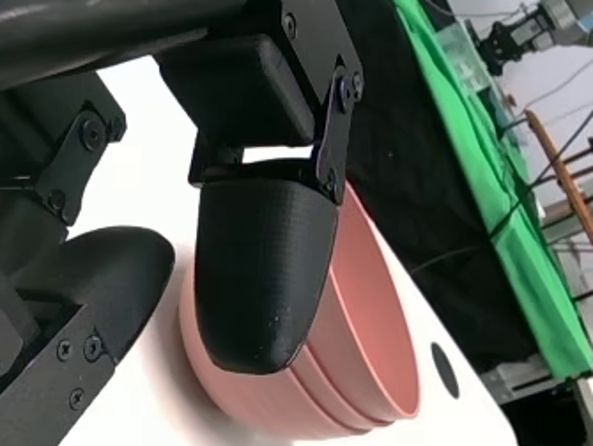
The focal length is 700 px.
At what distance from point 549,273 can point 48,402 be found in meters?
1.260

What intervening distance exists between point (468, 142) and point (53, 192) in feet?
3.280

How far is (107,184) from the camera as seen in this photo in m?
0.326

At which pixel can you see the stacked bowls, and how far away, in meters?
(361, 360), 0.272 meters

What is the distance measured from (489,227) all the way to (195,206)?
2.634 feet

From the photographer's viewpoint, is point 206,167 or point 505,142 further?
point 505,142

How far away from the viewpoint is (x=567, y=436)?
1.556 m

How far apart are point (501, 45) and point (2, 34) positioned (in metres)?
1.487

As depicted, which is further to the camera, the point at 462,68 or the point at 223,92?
the point at 462,68

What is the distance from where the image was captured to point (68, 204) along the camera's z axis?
13.1 cm

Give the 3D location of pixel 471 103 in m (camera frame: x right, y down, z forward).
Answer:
(0.291, -0.200, 1.174)

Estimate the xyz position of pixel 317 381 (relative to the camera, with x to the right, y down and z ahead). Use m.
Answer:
(0.008, 0.061, 0.276)

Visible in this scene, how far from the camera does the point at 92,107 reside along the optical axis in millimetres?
135

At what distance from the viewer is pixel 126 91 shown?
385 millimetres

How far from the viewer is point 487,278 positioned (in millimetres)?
1158

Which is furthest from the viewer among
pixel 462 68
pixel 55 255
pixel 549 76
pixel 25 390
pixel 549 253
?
pixel 549 76

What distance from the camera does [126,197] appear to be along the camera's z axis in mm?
336

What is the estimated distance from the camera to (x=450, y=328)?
3.955 feet
